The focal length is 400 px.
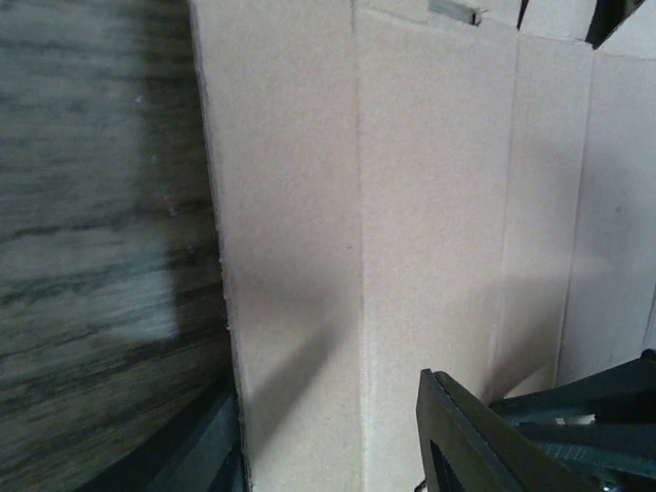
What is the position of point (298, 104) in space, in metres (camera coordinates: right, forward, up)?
(-0.008, 0.091, 0.033)

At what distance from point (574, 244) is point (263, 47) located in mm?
187

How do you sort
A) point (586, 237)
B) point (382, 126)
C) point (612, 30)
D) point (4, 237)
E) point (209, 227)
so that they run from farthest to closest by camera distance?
point (586, 237) > point (612, 30) > point (382, 126) > point (209, 227) > point (4, 237)

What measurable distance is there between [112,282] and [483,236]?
12.8 cm

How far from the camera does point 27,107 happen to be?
6.2cm

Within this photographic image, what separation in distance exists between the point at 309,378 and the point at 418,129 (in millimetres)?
78

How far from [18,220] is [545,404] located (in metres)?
0.20

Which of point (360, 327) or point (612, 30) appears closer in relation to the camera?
point (360, 327)

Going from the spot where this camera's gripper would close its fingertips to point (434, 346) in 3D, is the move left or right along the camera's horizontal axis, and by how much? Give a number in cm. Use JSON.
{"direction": "right", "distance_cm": 3.6}

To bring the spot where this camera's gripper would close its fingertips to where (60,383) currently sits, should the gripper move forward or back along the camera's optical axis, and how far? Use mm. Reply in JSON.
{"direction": "back", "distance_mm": 23}

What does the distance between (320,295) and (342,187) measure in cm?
2.8

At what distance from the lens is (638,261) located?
0.26m

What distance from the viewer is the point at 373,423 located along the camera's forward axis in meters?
0.13

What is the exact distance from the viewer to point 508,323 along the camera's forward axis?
179 mm

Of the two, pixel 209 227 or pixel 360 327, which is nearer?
pixel 209 227

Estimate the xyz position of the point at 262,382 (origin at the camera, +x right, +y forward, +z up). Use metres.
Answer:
(-0.016, 0.094, -0.031)

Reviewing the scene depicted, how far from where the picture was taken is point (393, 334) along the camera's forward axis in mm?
127

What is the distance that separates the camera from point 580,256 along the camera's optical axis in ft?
0.69

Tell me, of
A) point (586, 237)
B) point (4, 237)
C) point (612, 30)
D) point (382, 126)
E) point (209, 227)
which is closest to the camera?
point (4, 237)

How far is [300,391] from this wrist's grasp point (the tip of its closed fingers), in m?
0.01

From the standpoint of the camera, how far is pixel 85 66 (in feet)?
0.22

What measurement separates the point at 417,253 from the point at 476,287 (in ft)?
0.14

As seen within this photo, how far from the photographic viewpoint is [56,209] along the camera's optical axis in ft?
0.22

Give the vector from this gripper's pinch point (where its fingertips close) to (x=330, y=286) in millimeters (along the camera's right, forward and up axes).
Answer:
(-1, 10, 25)

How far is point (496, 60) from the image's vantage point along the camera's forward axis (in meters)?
0.14

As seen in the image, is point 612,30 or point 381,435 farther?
point 612,30

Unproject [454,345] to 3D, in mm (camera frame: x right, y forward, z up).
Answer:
(47, 154, -37)
